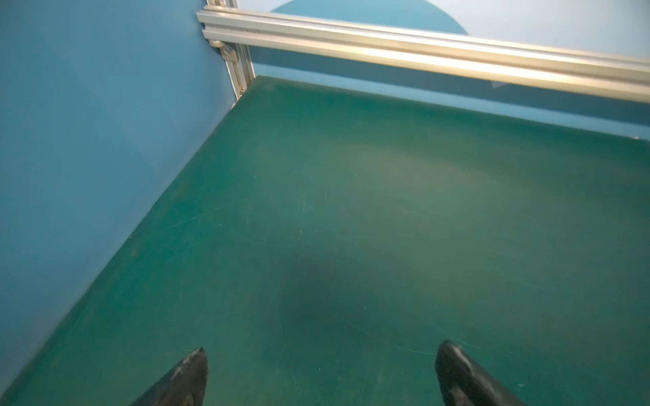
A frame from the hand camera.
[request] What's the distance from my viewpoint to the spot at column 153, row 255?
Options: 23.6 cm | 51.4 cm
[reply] 23.6 cm
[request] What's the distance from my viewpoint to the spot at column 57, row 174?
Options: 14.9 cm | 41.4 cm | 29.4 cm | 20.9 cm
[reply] 20.9 cm
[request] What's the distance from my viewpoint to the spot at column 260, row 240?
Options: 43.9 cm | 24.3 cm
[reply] 24.3 cm
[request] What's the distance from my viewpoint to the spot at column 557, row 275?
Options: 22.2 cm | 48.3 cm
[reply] 22.2 cm
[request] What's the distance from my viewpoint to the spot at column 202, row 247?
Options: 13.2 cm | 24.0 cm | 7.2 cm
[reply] 24.0 cm
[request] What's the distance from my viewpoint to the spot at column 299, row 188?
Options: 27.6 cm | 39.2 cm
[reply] 27.6 cm
